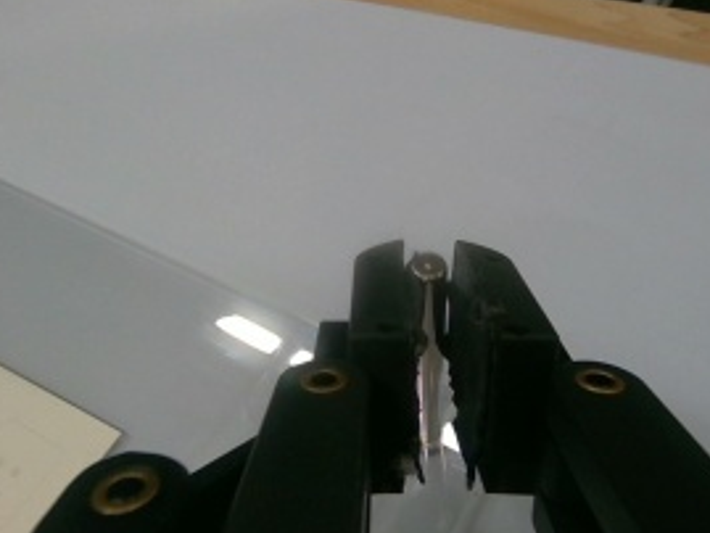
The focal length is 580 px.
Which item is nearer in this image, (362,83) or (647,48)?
(362,83)

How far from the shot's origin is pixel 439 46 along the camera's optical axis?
272mm

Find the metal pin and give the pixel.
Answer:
(426, 267)

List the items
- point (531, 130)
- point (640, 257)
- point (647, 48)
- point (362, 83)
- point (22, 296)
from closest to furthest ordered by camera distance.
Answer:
point (640, 257)
point (22, 296)
point (531, 130)
point (362, 83)
point (647, 48)

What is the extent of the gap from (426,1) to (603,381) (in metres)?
0.334

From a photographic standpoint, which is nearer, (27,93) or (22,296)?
(22,296)

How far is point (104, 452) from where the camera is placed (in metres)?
0.154

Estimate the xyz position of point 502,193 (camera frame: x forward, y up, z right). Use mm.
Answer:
(200, 26, 52)

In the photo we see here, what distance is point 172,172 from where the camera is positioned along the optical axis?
0.231m

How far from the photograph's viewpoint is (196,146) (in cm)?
24.1

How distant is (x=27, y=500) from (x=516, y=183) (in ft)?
0.578

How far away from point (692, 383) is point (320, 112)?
0.569 feet

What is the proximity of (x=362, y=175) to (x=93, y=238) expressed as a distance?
101 millimetres

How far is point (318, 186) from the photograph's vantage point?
0.706ft

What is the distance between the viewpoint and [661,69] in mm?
239

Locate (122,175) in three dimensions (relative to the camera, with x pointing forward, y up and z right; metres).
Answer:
(0.234, 0.037, -0.094)

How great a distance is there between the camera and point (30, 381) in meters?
0.173

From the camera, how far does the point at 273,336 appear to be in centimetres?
17.2
